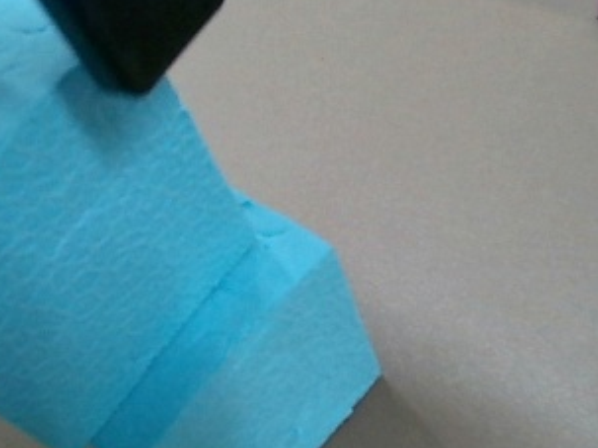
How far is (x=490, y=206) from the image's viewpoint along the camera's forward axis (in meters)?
0.225

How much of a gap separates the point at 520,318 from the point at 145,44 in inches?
5.26

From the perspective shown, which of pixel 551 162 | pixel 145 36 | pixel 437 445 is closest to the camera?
pixel 145 36

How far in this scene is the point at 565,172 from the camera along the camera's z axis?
225mm

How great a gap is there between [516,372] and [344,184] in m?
0.081

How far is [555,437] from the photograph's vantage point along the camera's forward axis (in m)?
0.181

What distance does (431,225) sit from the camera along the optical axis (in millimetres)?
226

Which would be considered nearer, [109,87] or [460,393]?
[109,87]

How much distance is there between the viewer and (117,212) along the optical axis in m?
0.125

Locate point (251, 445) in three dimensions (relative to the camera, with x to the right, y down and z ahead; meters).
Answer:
(-0.011, 0.050, 0.169)

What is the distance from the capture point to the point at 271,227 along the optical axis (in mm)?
162

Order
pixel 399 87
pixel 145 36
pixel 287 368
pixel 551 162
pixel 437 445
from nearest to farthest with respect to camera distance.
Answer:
pixel 145 36, pixel 287 368, pixel 437 445, pixel 551 162, pixel 399 87

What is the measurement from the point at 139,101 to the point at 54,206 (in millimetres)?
21

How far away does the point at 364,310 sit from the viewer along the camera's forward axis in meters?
0.215

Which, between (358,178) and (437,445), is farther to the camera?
(358,178)

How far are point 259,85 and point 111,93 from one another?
173 millimetres

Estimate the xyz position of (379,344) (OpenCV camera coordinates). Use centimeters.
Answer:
(2.2, 3.3, 20.7)

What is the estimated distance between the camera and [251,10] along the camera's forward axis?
30.9 centimetres

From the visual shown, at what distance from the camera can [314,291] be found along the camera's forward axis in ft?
0.529

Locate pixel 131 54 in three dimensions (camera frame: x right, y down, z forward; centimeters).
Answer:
(-2.3, -2.3, 10.4)

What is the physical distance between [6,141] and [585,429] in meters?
0.144

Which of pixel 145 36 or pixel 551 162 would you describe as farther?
pixel 551 162

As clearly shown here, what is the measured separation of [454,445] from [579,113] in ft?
0.360
